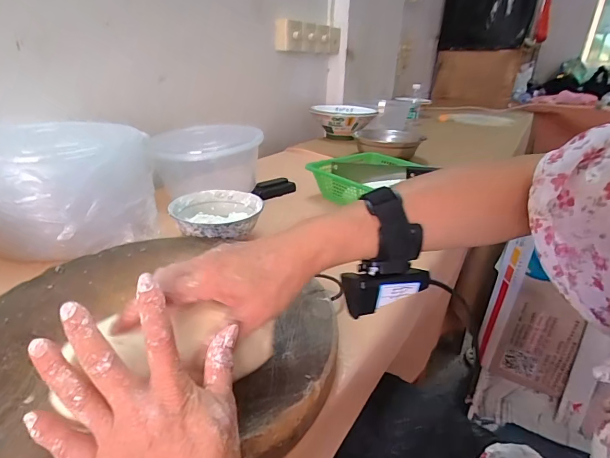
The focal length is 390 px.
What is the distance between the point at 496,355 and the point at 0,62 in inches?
45.86

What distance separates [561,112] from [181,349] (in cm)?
245.4

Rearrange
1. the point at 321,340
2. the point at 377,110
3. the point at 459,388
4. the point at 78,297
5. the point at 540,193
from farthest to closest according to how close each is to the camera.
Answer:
the point at 377,110 > the point at 459,388 > the point at 78,297 > the point at 321,340 > the point at 540,193

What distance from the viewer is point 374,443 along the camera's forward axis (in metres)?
0.456

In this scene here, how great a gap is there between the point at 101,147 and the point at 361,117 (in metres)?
0.869

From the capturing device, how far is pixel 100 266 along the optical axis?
0.487 m

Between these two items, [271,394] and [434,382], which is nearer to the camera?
[271,394]

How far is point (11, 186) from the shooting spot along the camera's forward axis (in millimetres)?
518

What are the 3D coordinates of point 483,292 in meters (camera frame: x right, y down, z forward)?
(0.415, 0.147, 0.904)

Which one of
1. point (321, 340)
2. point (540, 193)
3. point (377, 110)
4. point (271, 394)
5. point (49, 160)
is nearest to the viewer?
point (540, 193)

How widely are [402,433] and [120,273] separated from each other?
0.381 meters

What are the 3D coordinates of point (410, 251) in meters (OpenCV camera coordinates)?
(0.082, 0.018, 0.303)

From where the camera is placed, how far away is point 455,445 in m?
0.435

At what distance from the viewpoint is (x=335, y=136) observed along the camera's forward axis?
130.6cm

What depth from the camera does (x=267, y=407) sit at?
0.306 m

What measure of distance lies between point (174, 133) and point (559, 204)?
27.95 inches

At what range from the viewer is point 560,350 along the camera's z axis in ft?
2.831

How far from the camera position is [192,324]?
0.288 m

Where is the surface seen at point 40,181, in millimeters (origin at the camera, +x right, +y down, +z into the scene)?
(-349, -62, 515)

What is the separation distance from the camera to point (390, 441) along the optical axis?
0.449 meters

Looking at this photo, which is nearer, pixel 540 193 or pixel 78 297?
pixel 540 193

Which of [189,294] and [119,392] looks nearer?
[119,392]

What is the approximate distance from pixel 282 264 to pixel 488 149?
1735 mm
